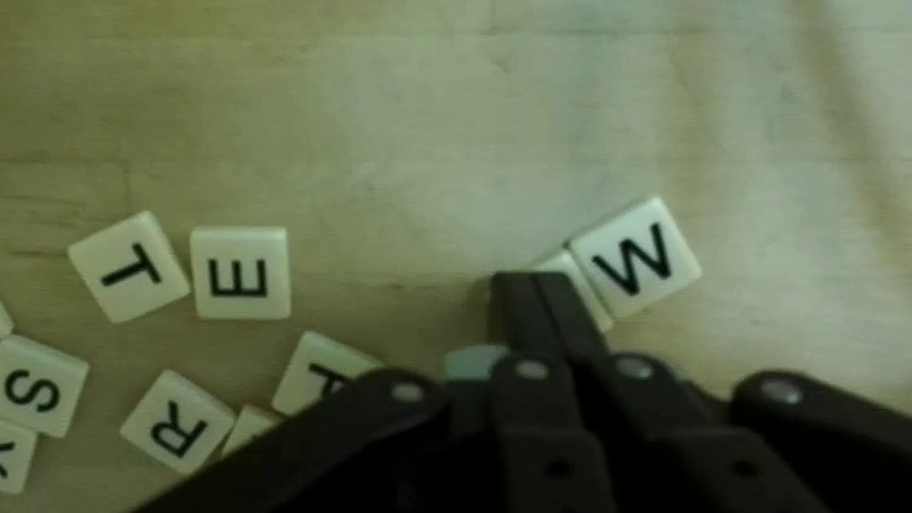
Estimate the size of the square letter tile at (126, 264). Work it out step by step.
Actual span ≈ 1.9 cm
Endpoints: (108, 227), (150, 311)
Apparent span = sqrt((150 - 108)^2 + (311 - 227)^2) = 94 px
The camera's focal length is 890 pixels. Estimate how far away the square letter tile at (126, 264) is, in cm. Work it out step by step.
Distance from the camera = focal length * actual span / apparent span = 890 * 1.9 / 94 = 18.0 cm
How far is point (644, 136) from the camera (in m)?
0.162
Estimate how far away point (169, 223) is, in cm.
17.4
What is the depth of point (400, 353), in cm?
18.2
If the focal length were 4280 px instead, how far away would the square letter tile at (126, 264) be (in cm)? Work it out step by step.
Distance from the camera = focal length * actual span / apparent span = 4280 * 1.9 / 94 = 86.5 cm
